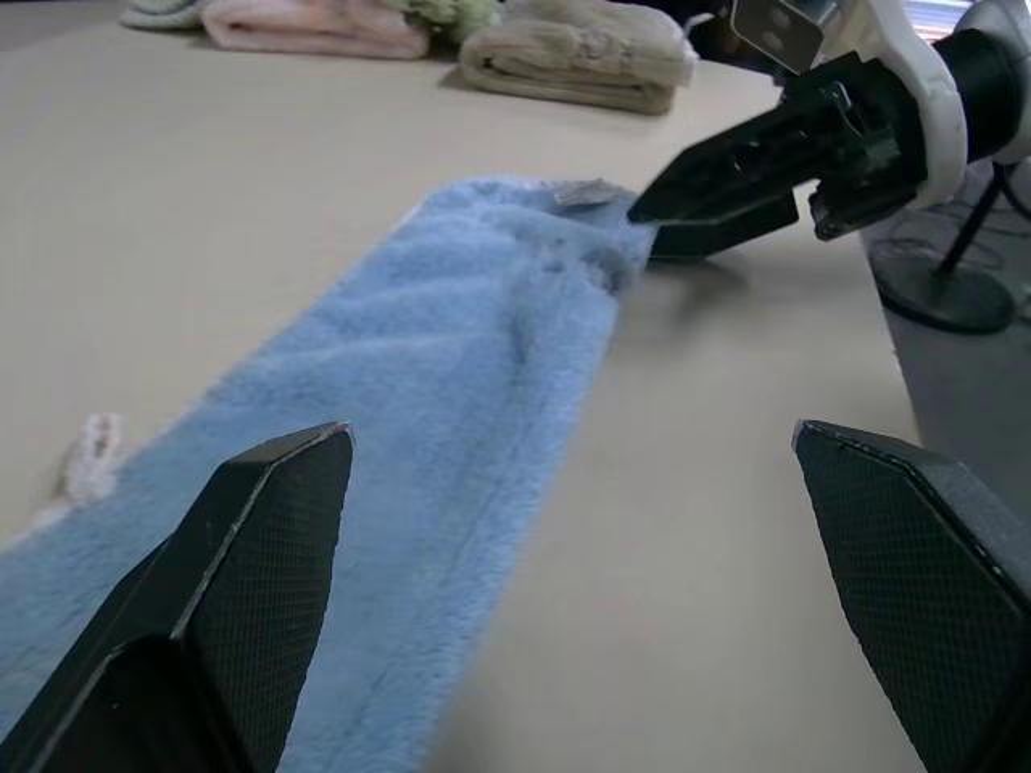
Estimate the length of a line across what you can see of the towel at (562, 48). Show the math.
Physical size ≈ 15.7 cm
Edge pixels: (472, 36), (691, 66)
Size in the image = sqrt((691 - 472)^2 + (66 - 36)^2) = 221 px
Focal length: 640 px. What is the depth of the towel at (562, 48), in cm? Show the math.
Depth = focal length * physical size / size in the image = 640 * 15.7 / 221 = 45.5 cm
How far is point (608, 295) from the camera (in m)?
0.249
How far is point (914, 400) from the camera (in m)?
0.240
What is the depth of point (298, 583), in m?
0.078
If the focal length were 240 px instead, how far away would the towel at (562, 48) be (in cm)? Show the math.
Depth = focal length * physical size / size in the image = 240 * 15.7 / 221 = 17.0 cm
